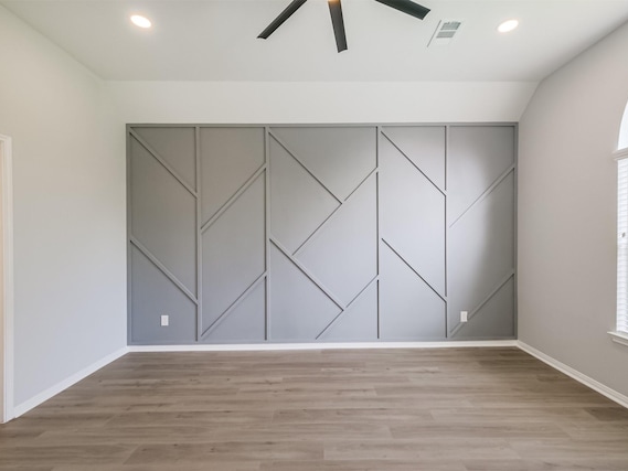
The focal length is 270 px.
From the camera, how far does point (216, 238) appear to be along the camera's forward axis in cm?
333

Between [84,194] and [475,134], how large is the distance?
14.2ft

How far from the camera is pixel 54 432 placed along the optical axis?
2.00 m

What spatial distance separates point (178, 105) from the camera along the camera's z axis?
3158 mm

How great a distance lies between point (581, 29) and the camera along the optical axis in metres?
2.12

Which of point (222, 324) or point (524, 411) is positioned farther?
point (222, 324)

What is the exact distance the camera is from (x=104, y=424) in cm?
208

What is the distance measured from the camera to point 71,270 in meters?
2.62

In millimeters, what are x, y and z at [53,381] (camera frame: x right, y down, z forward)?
(-2236, 1254, 2453)

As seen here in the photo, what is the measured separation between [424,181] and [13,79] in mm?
3794

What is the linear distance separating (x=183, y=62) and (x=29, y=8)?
1.01m

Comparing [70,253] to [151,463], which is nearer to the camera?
[151,463]

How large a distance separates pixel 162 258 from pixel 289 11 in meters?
2.86

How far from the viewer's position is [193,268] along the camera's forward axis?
333 centimetres

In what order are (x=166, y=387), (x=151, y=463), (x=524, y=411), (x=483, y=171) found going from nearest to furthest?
1. (x=151, y=463)
2. (x=524, y=411)
3. (x=166, y=387)
4. (x=483, y=171)

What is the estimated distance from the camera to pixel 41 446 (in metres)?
1.89

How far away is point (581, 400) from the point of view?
215 centimetres

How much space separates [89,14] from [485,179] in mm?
4048

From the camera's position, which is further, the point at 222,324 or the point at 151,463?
the point at 222,324

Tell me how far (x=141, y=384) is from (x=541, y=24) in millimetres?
4584

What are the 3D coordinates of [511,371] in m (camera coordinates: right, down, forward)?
(1.97, 1.35, 2.65)

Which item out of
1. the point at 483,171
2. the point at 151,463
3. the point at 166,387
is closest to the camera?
the point at 151,463

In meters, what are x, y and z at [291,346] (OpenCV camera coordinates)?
(-0.26, 1.33, 3.29)
